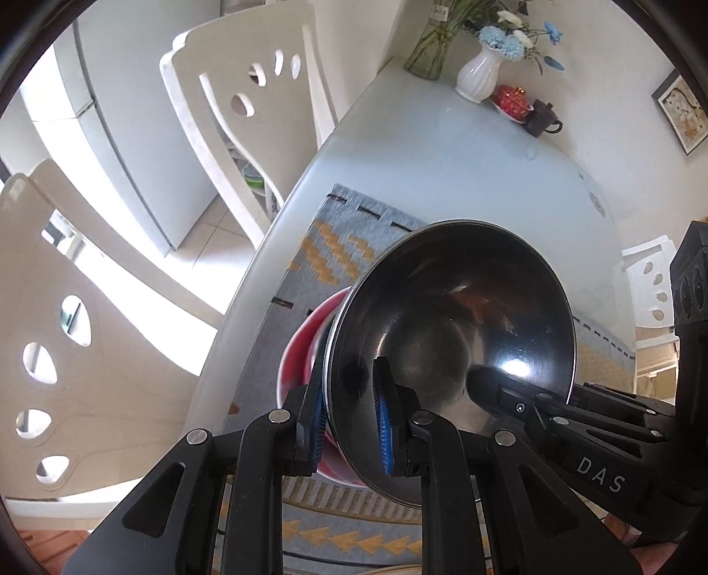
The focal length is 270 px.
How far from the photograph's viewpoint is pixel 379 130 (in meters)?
0.349

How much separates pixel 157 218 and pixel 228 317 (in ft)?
2.383

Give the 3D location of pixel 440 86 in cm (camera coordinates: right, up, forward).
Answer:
(21.1, 47.8, 47.8)

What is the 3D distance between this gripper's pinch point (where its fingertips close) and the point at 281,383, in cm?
4.4

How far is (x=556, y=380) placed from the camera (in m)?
0.119

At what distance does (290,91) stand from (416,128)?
0.730 ft

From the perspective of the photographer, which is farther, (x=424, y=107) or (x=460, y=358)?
(x=424, y=107)

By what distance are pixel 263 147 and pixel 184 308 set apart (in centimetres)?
25.7

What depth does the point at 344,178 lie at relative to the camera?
0.981 ft

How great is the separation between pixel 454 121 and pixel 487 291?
44.6 centimetres

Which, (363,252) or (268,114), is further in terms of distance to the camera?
(268,114)

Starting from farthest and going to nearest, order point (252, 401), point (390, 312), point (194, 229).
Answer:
1. point (194, 229)
2. point (252, 401)
3. point (390, 312)

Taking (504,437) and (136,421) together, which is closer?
(504,437)

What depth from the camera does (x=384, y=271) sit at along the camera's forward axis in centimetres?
11.9

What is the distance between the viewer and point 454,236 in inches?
4.81

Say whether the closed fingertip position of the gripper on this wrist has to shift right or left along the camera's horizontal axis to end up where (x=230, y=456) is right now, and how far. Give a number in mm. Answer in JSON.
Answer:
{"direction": "left", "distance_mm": 35}

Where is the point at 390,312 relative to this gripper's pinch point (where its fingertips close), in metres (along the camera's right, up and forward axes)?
(0.022, 0.024, 0.012)

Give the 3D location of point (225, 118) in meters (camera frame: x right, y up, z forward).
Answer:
(-0.156, 0.216, 0.264)

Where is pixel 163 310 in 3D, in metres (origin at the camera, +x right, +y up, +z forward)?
(-0.205, -0.021, 0.249)

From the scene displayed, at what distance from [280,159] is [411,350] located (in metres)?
0.396

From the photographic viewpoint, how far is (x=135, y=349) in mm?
212

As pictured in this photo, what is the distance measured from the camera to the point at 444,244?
0.409 ft

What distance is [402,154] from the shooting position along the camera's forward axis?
0.341 metres

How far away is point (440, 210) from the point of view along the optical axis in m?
0.319

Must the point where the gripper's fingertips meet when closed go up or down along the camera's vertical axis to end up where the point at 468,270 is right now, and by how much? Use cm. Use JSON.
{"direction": "up", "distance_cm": 4.6}

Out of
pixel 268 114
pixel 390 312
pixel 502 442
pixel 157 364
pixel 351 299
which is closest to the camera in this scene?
pixel 502 442

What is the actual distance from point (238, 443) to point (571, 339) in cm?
16.8
